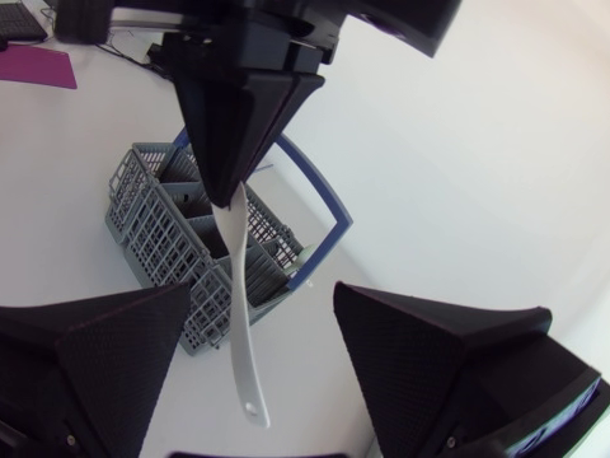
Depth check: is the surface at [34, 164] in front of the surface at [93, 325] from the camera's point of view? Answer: no
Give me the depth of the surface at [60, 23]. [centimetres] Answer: about 3.3 centimetres
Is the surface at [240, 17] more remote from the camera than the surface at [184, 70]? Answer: no
